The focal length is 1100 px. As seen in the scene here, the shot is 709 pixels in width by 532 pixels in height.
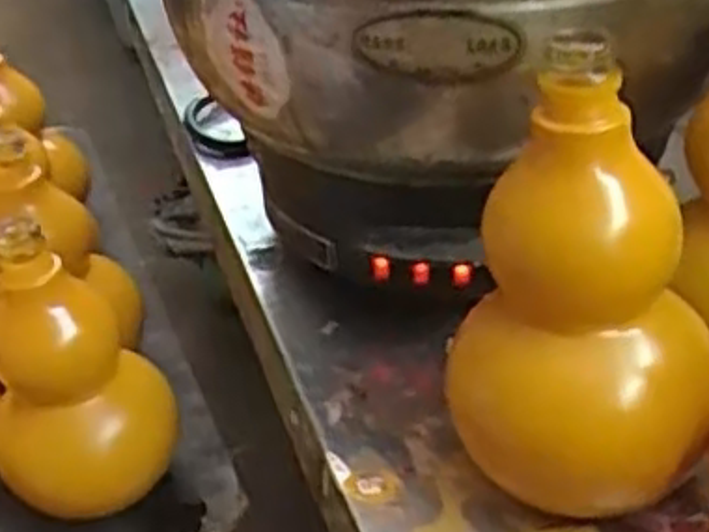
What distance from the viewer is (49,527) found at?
2.009ft

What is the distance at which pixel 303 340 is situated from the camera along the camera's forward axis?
1.814 feet

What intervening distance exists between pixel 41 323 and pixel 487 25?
286mm

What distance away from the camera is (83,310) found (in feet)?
1.892

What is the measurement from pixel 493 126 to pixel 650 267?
10.5 cm

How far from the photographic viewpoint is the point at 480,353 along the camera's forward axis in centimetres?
41.8

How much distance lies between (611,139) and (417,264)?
160 millimetres

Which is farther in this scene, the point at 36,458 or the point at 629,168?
the point at 36,458

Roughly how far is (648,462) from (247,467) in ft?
2.941

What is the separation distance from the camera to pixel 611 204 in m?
0.375

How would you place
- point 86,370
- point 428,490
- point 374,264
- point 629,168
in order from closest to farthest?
point 629,168 → point 428,490 → point 374,264 → point 86,370

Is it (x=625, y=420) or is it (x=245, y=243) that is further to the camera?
(x=245, y=243)

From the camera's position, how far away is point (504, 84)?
44.0 centimetres

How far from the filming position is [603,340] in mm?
392

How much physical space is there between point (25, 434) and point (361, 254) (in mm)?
220

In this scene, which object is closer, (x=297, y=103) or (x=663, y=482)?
(x=663, y=482)

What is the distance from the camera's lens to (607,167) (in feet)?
1.222

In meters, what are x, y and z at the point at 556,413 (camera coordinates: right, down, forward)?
(0.073, 0.053, 0.402)

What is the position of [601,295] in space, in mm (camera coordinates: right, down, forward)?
(87, 10, 388)

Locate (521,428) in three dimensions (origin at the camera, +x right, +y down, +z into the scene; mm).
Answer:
(62, 60, 411)

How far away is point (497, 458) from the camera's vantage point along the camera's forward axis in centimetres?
42.1

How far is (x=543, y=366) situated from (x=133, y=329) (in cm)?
34.9

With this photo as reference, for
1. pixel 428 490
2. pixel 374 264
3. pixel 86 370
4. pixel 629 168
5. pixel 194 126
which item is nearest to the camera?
pixel 629 168
